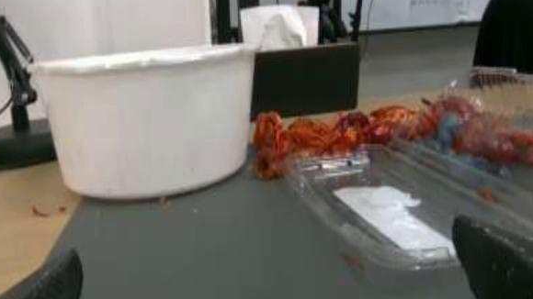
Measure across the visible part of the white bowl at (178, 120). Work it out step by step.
Physical span ≈ 18.5 cm
Edges: (52, 133), (249, 114)
Span in pixels = √((249 - 52)² + (133 - 114)²) = 198 px
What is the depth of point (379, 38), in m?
2.70
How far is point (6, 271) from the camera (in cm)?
30.7
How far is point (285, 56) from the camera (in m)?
0.68
